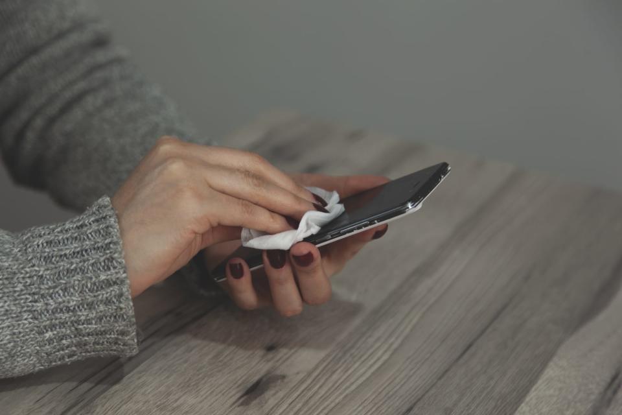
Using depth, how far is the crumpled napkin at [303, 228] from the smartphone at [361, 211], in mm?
They're about 38 mm apart.
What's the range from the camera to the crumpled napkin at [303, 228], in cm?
The camera is 65.4 cm from the crumpled napkin at [303, 228].
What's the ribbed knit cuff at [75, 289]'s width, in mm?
Around 83 mm across.
